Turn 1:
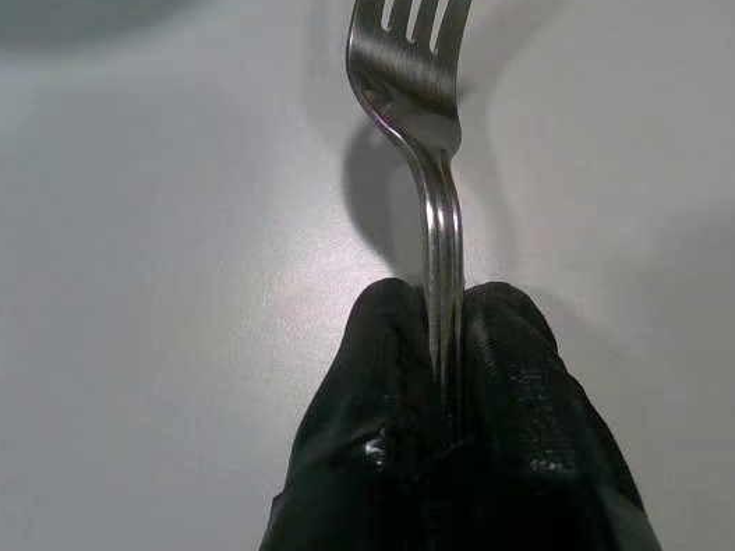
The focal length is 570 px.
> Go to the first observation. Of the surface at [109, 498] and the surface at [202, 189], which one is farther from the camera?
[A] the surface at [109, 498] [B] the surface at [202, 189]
B
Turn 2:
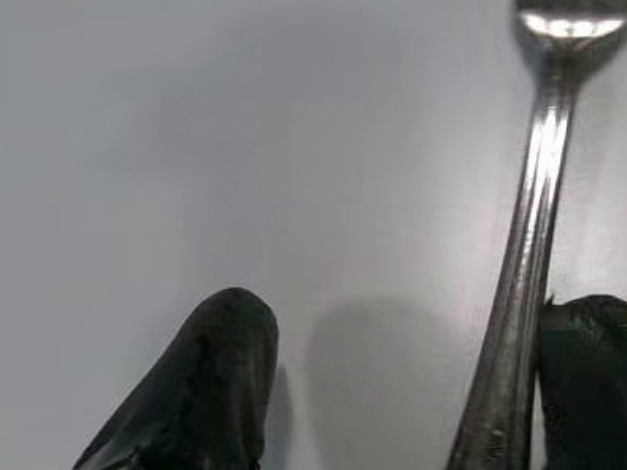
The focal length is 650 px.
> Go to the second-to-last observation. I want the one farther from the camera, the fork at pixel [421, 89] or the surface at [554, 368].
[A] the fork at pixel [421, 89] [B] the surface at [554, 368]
A
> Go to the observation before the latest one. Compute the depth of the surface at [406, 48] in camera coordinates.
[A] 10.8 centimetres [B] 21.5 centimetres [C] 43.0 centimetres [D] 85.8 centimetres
A
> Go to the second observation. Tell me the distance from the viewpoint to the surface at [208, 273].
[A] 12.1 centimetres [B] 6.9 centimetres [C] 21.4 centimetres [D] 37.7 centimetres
A
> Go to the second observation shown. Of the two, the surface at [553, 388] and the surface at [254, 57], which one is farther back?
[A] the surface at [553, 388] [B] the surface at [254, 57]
B
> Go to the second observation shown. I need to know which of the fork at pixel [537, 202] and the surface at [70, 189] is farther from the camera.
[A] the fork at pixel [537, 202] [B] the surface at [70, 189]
B
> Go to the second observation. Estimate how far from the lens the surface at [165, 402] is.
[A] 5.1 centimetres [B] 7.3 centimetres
B
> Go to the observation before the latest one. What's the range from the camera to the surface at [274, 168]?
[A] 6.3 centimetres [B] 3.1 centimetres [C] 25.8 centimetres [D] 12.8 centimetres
D
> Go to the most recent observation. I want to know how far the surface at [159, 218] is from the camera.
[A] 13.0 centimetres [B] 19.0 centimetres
A
